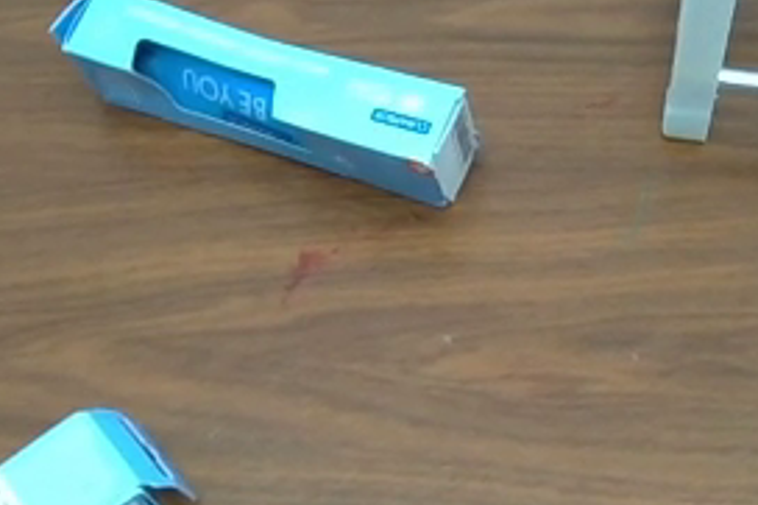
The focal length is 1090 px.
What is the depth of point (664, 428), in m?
0.36
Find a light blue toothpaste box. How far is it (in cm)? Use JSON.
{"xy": [391, 129], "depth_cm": 38.1}
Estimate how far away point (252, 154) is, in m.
0.43
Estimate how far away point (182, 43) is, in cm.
40.6
